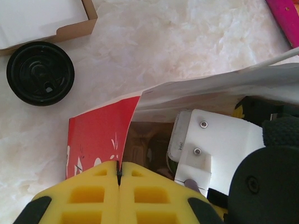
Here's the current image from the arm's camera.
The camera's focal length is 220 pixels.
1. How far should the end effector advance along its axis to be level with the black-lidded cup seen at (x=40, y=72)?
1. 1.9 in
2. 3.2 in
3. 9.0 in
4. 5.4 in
3
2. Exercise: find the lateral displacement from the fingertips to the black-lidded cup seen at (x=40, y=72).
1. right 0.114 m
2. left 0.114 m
2
